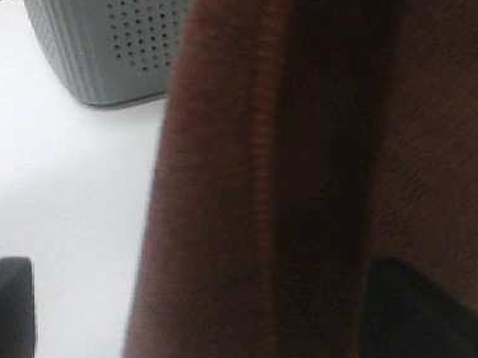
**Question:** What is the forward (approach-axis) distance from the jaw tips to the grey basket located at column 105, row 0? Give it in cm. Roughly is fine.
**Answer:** 29 centimeters

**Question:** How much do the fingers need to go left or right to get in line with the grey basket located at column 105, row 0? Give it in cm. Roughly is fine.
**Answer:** left 5 centimeters

